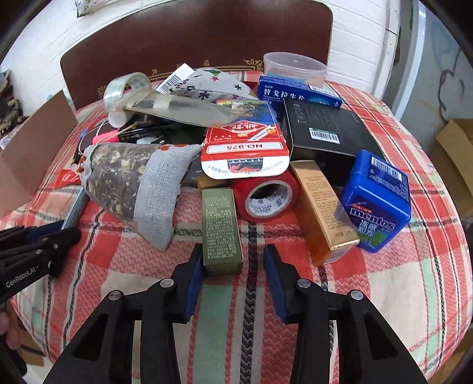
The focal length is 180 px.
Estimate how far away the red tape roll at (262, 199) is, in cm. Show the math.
True size ≈ 4.8 cm
Edge pixels: (235, 203), (299, 191)
Apparent size = √((299 − 235)² + (203 − 191)²) = 65 px
Depth = focal length × true size / apparent size = 180 × 4.8 / 65 = 13.3 cm
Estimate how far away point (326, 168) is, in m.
0.148
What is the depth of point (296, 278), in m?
0.079
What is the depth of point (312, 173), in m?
0.132
